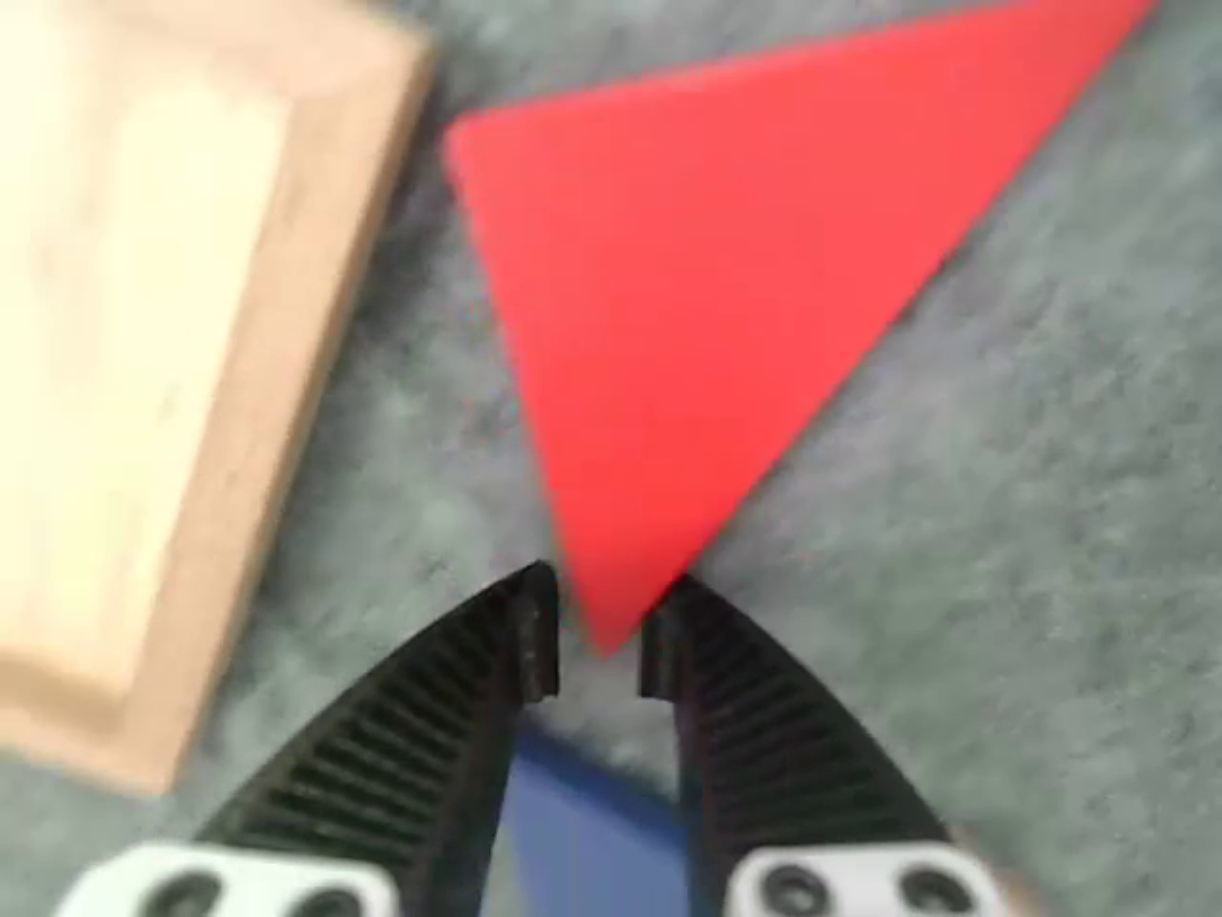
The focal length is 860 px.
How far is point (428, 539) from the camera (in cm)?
13.2
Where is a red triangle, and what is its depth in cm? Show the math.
Position in the image: (701, 239)
Edges: (598, 90), (882, 328)
Span in the image = sqrt((882 - 598)^2 + (328 - 90)^2) = 371 px
Actual span: about 4.5 cm
Distance from the camera = focal length * actual span / span in the image = 860 * 4.5 / 371 = 10.4 cm
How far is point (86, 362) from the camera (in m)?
0.12
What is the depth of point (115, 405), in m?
0.12
